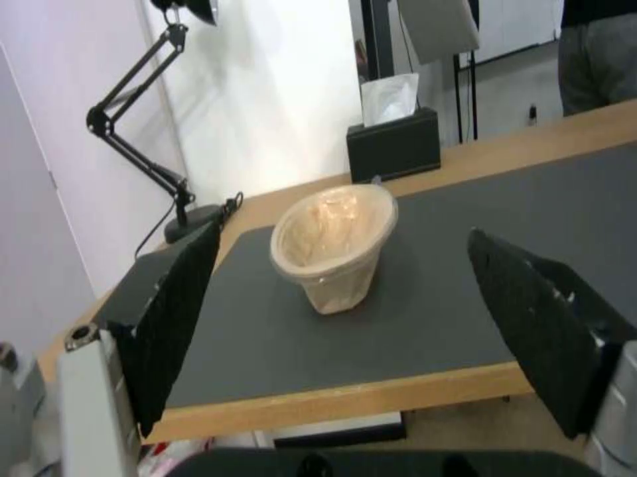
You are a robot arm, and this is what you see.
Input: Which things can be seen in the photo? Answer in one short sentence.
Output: A beige bowl, a black desk lamp, a black tissue box, a table, gripper fingers and part of a person are in view.
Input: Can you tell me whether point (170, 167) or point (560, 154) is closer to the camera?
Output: Point (560, 154).
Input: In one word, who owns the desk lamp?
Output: Unknown
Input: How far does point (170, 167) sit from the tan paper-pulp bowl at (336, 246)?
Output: 66 centimetres.
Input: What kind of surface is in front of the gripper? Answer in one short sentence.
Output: It is a table with a dark grey top and a light wood-coloured border.
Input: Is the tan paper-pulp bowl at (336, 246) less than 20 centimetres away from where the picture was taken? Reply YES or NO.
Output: NO.
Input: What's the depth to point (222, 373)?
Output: 35 centimetres.
